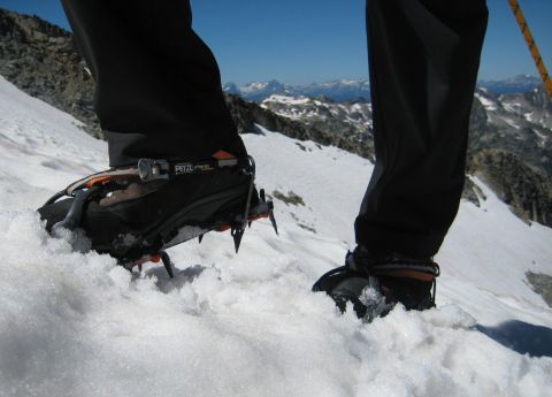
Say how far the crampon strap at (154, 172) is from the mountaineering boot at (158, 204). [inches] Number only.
1.7

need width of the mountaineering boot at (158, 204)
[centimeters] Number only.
11.7

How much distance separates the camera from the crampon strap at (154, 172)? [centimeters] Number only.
80.5

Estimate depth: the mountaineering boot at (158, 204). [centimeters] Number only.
81.8

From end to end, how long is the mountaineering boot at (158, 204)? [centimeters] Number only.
29.2

